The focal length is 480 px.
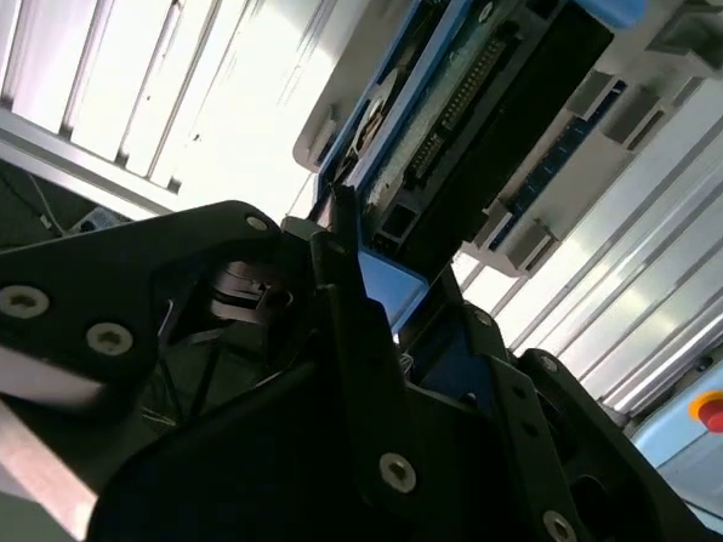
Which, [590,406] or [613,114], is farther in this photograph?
[613,114]

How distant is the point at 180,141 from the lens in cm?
33.7

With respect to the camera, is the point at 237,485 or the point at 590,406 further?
the point at 590,406

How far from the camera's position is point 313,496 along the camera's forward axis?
64 millimetres

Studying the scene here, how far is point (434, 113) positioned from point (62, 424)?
99 millimetres

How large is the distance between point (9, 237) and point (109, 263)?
1.48 metres

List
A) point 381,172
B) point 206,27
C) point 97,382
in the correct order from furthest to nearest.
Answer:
1. point 206,27
2. point 381,172
3. point 97,382

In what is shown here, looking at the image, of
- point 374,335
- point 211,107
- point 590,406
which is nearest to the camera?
point 374,335

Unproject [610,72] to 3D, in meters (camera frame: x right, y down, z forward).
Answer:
(0.164, -0.131, 0.318)

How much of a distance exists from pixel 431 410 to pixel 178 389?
54.04 inches

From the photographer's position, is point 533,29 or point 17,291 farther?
point 533,29

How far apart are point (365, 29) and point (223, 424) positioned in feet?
0.97

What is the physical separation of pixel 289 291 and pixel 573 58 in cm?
8.0

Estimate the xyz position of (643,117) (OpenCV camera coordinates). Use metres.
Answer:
(0.187, -0.103, 0.321)

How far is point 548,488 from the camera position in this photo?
0.07m

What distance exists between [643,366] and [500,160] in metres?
0.43

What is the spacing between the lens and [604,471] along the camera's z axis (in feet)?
0.32

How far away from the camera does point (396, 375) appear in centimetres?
8.1

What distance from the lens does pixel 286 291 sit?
0.357 ft

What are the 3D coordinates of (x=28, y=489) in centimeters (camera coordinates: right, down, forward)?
(-4.3, 2.8, 6.1)

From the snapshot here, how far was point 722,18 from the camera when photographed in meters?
0.28

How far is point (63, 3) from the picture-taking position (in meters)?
0.29

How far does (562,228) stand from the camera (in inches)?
14.86
